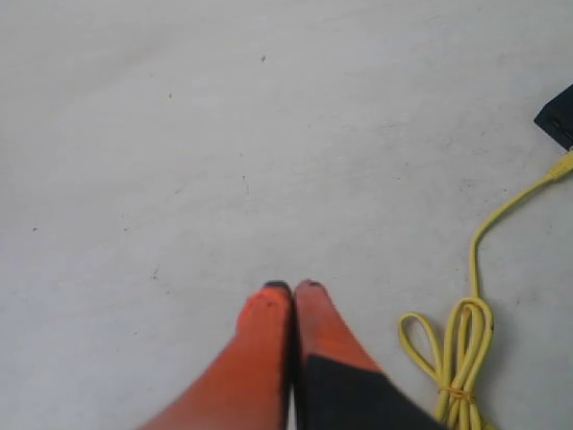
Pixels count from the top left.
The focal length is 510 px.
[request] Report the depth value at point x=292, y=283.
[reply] Around 0.354 meters
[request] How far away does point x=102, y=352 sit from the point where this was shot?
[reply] Around 0.338 meters
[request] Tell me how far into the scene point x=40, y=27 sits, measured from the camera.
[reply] Around 0.445 meters
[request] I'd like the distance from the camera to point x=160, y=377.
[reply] Around 0.332 meters
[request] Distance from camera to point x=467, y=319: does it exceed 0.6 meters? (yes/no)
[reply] No
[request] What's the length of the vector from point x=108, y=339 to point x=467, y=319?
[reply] Around 0.230 meters
